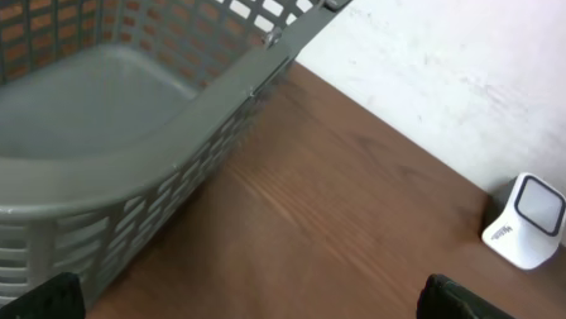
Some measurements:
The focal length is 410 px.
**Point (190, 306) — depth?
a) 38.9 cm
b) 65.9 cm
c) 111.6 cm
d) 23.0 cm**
a) 38.9 cm

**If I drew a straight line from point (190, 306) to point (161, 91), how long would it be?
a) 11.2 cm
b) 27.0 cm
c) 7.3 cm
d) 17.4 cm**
b) 27.0 cm

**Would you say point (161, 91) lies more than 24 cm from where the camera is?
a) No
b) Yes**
b) Yes

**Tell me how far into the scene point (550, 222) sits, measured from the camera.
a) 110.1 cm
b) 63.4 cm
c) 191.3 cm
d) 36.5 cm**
b) 63.4 cm

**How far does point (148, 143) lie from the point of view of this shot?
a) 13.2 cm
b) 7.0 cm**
a) 13.2 cm

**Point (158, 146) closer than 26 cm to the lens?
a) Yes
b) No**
a) Yes

